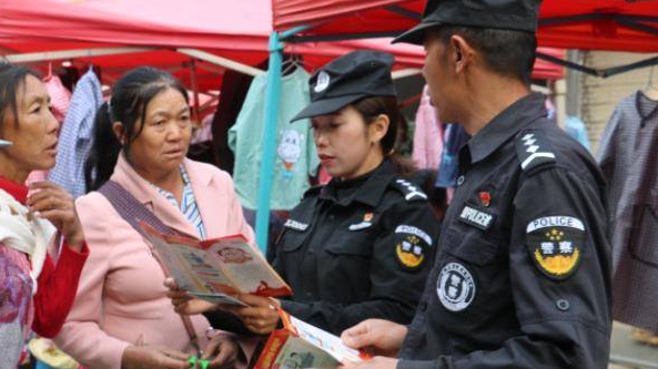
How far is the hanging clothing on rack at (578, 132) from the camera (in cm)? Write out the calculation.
Edges: (564, 119), (590, 145)
True size ≈ 31.1 cm
Apparent size = √((590 − 564)² + (145 − 119)²) = 37 px
Focal length ≈ 850 px
Depth = focal length × true size ÷ apparent size = 850 × 31.1 ÷ 37 = 714.5 cm
